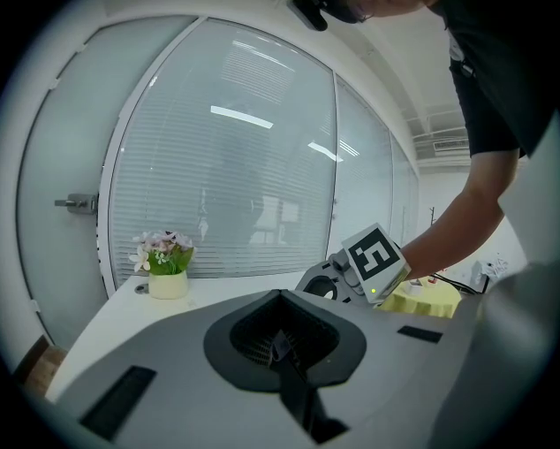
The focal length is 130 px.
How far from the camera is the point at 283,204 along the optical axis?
24.18 inches

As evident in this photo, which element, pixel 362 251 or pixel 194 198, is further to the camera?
pixel 194 198

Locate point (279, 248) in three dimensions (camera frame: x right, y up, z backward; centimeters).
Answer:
(-0.2, -11.6, -62.6)

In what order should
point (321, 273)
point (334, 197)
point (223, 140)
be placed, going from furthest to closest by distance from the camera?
1. point (334, 197)
2. point (223, 140)
3. point (321, 273)

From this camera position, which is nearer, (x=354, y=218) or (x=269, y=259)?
(x=269, y=259)

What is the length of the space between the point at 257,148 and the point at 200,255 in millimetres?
505

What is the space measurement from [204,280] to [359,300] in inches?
20.40

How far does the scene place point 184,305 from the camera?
0.980ft

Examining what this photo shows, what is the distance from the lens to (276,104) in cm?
54.3

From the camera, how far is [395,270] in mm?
120

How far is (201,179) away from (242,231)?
10.16 inches

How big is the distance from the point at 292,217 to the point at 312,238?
16.9 cm

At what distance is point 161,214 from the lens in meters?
0.392

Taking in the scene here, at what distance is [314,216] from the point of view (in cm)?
70.4

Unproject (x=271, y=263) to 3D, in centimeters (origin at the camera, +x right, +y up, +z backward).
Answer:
(-3.9, -18.6, -61.3)

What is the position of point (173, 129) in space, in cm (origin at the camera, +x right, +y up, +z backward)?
(-40.8, 36.7, -36.5)

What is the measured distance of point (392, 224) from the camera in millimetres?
1252

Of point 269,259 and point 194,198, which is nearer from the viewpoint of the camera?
point 194,198

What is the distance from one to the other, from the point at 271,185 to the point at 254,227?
202mm

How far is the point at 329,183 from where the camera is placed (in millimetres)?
739

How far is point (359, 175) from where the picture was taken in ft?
2.879

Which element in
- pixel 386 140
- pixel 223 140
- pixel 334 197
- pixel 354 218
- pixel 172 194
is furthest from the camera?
pixel 386 140

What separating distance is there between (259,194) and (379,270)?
508 mm
